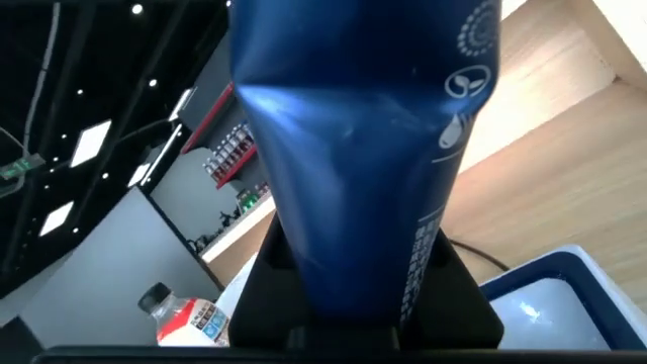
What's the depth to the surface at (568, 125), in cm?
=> 40.4
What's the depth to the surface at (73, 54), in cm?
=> 269.2
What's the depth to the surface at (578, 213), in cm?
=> 29.5
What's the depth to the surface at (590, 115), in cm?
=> 38.5
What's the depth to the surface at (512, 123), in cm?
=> 45.7
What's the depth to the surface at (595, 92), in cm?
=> 40.9
